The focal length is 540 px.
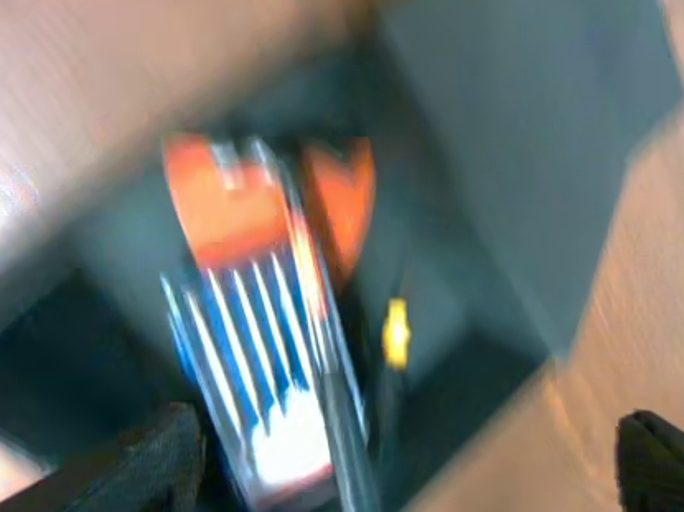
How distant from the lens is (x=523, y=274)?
9.93 inches

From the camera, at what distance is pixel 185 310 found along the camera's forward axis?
24.5 centimetres

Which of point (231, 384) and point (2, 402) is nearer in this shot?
point (2, 402)

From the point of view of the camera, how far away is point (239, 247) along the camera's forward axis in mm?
249

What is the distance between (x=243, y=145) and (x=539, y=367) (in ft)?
0.610

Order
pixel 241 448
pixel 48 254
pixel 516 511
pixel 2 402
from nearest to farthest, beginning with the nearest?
pixel 2 402
pixel 48 254
pixel 241 448
pixel 516 511

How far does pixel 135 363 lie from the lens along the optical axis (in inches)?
10.61

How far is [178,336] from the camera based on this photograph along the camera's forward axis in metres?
0.254

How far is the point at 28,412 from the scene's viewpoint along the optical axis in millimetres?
207

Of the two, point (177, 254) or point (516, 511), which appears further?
point (516, 511)

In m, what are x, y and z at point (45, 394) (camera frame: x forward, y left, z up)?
(0.225, 0.115, -0.054)

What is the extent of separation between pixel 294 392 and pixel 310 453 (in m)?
0.040

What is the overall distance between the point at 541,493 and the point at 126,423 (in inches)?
12.60

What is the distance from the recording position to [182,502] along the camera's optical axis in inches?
3.79

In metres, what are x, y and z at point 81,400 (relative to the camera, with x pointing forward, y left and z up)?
(0.246, 0.111, -0.062)

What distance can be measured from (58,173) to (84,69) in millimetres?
44

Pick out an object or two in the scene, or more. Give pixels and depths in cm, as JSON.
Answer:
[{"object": "packet", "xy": [259, 382], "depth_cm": 26.5}]

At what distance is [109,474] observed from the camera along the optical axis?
0.074 meters
